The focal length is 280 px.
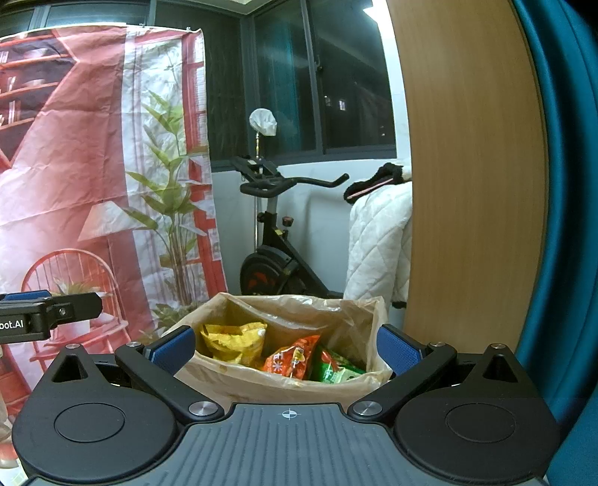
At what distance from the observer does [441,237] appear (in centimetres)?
56.8

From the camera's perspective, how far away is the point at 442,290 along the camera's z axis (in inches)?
23.45

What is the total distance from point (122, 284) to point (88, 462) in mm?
1111

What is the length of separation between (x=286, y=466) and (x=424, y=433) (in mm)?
29

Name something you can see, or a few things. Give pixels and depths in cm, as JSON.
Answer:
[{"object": "orange snack bag", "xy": [292, 359], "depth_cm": 43.4}, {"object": "green snack bag", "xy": [334, 368], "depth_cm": 42.7}, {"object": "plastic bag", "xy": [239, 381], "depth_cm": 31.0}, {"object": "yellow snack bag", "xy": [234, 342], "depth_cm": 46.2}]

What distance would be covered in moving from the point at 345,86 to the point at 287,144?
0.534 m

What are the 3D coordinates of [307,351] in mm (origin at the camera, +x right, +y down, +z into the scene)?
(30, 145, 440)

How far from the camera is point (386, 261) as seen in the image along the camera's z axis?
800 millimetres

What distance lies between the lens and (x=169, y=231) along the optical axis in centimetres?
107.8

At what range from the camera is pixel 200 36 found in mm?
959

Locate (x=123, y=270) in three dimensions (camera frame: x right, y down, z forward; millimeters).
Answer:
(-640, 29, 952)

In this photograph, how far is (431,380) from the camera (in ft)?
0.227

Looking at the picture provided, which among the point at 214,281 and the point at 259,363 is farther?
the point at 214,281

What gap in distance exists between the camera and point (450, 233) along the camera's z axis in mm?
550

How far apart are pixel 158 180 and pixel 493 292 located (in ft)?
3.835

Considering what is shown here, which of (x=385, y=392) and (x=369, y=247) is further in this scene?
(x=369, y=247)

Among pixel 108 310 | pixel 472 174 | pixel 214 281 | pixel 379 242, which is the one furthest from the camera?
pixel 214 281

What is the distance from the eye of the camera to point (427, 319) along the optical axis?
64.1cm
